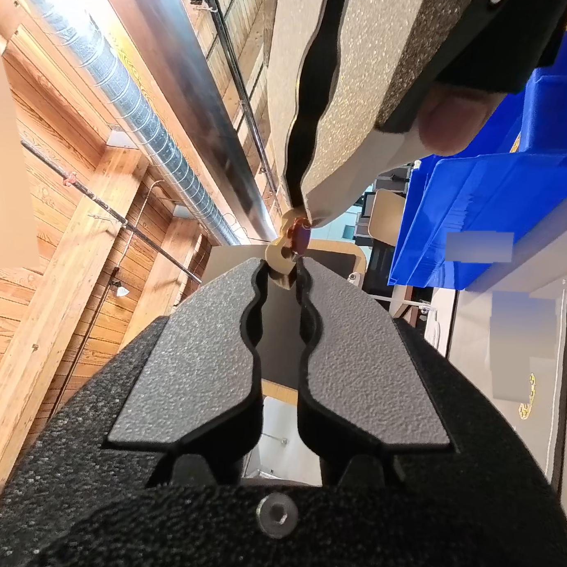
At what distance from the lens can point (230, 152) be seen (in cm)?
329.1

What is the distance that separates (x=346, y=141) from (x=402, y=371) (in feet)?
0.246

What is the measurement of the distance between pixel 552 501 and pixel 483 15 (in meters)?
0.101

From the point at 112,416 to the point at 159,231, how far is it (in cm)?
424.7

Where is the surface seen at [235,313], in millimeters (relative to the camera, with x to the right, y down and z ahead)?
(-14, 9, 95)

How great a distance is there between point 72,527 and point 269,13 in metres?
0.161

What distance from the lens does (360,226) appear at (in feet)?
10.087

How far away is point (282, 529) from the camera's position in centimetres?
4.8

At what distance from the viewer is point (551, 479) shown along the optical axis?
0.634 feet

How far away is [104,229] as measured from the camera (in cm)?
274.2

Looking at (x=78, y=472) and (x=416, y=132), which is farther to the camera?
(x=416, y=132)

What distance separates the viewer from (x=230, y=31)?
4411 millimetres

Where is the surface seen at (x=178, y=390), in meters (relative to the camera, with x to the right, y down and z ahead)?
(-0.023, 0.024, 0.072)

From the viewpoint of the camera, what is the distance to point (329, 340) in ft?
0.282

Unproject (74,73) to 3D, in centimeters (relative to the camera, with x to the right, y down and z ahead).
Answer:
(-160.4, -161.2, 257.8)

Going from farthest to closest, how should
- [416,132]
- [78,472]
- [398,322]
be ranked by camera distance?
[416,132], [398,322], [78,472]

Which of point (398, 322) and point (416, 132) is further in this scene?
point (416, 132)

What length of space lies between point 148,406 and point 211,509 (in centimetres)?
2.7

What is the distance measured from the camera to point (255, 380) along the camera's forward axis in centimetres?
7.4

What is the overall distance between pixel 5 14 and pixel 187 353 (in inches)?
106.37

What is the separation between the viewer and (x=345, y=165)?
11.4cm

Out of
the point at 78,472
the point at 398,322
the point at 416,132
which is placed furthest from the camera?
the point at 416,132
